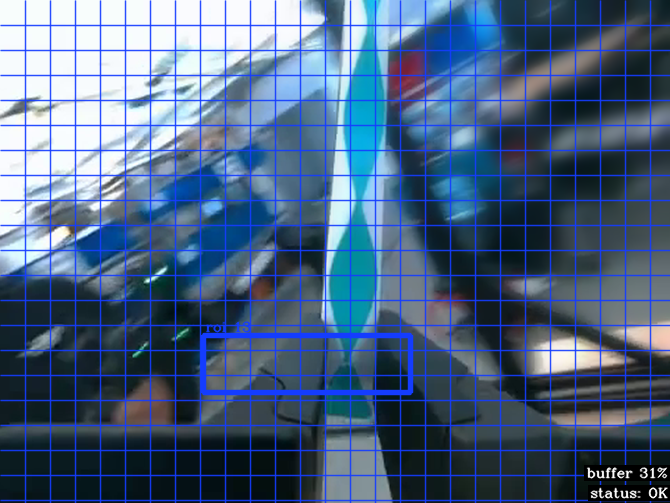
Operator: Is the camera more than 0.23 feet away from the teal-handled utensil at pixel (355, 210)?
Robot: yes
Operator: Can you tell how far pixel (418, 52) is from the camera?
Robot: approx. 13.0 feet
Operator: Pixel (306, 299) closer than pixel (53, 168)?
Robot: no
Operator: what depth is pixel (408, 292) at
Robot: approx. 11.3 feet
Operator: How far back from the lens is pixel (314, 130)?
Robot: approx. 16.0 feet
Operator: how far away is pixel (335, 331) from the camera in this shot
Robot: approx. 0.3 feet
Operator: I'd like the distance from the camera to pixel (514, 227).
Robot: approx. 8.5 feet
